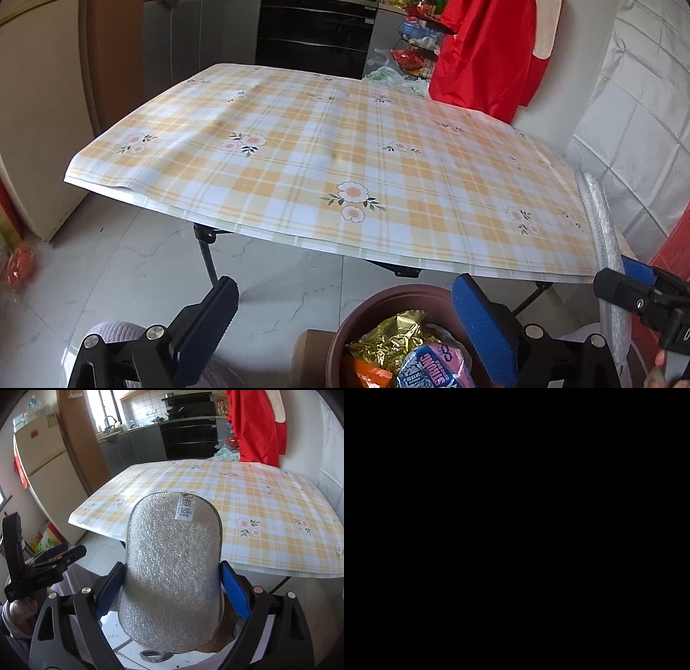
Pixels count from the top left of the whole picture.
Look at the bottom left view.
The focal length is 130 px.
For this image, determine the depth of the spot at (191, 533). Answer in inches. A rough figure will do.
The depth is 4 inches.

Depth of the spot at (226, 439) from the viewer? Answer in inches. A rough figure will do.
49 inches or so.

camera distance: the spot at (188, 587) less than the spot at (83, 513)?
yep

